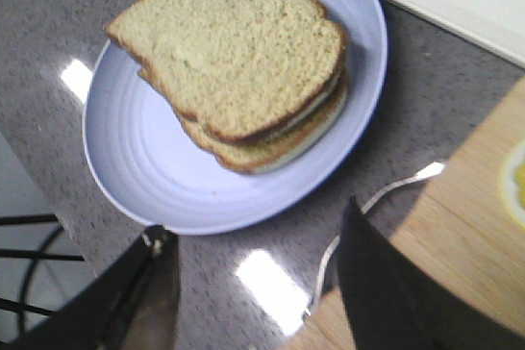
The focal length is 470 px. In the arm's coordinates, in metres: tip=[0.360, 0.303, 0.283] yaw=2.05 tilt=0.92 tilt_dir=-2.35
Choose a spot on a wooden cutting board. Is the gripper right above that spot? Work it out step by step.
Wooden cutting board: pixel (459, 234)
Where the gripper would land: (374, 323)
Offset right in the image ≈ 0.049 m
Offset up in the image ≈ 0.036 m
Image right, in the arm's axes = (cos(yaw), sin(yaw)) = (cos(2.05), sin(2.05)) = (-0.461, 0.887)
Image up, in the arm's axes = (-sin(yaw), cos(yaw)) = (-0.887, -0.461)
Move = offset right · image right + offset up · image up = 0.049 · (-0.461, 0.887) + 0.036 · (-0.887, -0.461) = (-0.055, 0.027) m
Goal = tip + move = (0.360, 0.303) + (-0.055, 0.027) = (0.305, 0.330) m
Length of the move = √((-0.055)² + 0.027²) = 0.061 m
Lined up (within 0.02 m)? 0.061 ≥ 0.02, so no
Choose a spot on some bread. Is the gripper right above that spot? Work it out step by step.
Bread: pixel (237, 45)
Where the gripper would land: (374, 323)
Offset right in the image ≈ -0.048 m
Offset up in the image ≈ 0.150 m
Image right, in the arm's axes = (cos(yaw), sin(yaw)) = (cos(2.05), sin(2.05)) = (-0.461, 0.887)
Image up, in the arm's axes = (-sin(yaw), cos(yaw)) = (-0.887, -0.461)
Move = offset right · image right + offset up · image up = -0.048 · (-0.461, 0.887) + 0.150 · (-0.887, -0.461) = (-0.111, -0.112) m
Goal = tip + move = (0.360, 0.303) + (-0.111, -0.112) = (0.249, 0.191) m
Length of the move = √((-0.111)² + (-0.112)²) = 0.158 m
Lined up (within 0.02 m)? 0.158 ≥ 0.02, so no
